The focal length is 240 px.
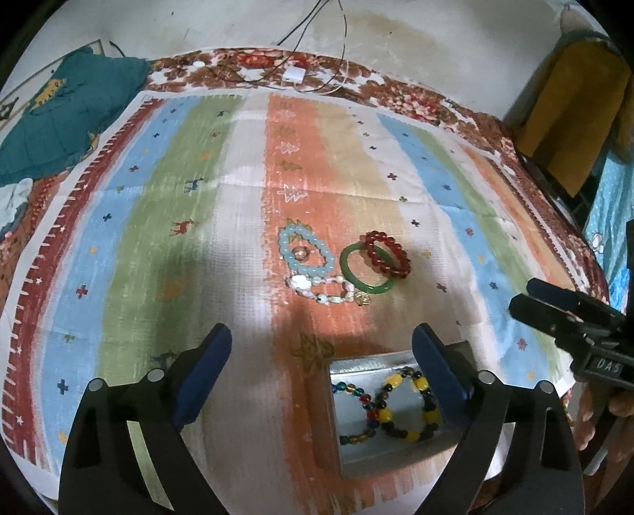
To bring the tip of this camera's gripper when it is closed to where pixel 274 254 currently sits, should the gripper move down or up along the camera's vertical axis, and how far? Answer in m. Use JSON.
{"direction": "up", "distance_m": 0.044}

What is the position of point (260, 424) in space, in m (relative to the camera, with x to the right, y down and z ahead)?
(-0.051, 0.137, 0.168)

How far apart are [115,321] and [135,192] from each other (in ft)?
0.641

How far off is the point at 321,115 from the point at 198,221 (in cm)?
42.2

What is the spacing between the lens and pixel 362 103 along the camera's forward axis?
64.3 centimetres

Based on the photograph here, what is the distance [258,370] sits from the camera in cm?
19.6

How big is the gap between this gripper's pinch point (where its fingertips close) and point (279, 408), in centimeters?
11.0

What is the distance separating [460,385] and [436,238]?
0.333 m

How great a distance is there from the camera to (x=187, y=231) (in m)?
0.257

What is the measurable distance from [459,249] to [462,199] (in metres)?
0.173

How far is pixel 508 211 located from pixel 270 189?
2.085ft

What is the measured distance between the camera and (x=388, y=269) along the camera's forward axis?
0.960 feet

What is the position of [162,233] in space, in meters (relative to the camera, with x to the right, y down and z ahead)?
(-0.189, -0.033, 0.245)

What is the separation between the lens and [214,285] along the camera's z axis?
0.757 feet

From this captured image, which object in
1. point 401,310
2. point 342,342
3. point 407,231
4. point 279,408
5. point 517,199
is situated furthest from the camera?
point 517,199

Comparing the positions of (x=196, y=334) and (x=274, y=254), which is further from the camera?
(x=274, y=254)

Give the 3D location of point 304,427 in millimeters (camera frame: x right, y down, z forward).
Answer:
(-14, 144, 176)

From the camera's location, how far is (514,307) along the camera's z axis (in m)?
0.123

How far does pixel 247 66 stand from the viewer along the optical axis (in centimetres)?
60.6

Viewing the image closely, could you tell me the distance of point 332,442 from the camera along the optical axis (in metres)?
0.124

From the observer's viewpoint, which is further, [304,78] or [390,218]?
[304,78]

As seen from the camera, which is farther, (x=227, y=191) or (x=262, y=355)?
(x=227, y=191)

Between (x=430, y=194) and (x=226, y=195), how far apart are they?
36.5 cm

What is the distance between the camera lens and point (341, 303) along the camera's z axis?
0.843ft

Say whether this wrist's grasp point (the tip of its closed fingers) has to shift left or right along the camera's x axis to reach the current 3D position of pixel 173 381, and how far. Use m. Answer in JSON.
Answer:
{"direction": "left", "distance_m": 0.050}

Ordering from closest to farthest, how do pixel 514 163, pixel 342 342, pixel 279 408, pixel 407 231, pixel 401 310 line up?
pixel 279 408 < pixel 342 342 < pixel 401 310 < pixel 407 231 < pixel 514 163

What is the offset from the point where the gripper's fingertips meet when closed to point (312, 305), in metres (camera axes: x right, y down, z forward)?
(-0.008, 0.009, 0.116)
